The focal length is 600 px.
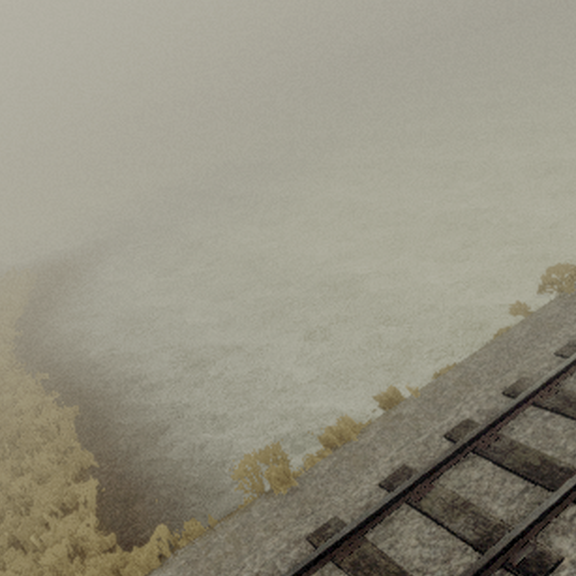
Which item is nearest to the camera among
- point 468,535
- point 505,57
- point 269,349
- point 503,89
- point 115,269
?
point 468,535

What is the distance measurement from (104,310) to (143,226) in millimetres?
11415

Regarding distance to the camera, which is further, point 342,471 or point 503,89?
point 503,89

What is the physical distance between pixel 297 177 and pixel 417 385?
71.6ft

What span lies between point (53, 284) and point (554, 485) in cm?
2319

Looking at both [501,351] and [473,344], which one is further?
[473,344]

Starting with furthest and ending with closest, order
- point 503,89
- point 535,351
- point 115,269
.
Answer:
point 503,89 → point 115,269 → point 535,351

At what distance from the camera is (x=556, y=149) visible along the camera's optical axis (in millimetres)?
26582

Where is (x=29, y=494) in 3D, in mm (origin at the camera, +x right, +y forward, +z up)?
(-5354, 11857, -4241)

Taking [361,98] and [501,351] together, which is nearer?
[501,351]

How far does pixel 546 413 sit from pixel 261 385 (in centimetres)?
648

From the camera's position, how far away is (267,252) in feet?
77.0

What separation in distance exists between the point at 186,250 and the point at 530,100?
2247cm

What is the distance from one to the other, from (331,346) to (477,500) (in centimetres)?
719

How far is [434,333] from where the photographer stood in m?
15.1

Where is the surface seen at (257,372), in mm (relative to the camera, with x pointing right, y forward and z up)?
(-826, 15073, -2098)

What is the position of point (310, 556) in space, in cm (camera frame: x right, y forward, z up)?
(25, 809, -353)

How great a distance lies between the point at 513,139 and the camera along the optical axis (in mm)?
29725

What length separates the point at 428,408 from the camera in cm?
1099

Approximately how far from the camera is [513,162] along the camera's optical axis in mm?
26544
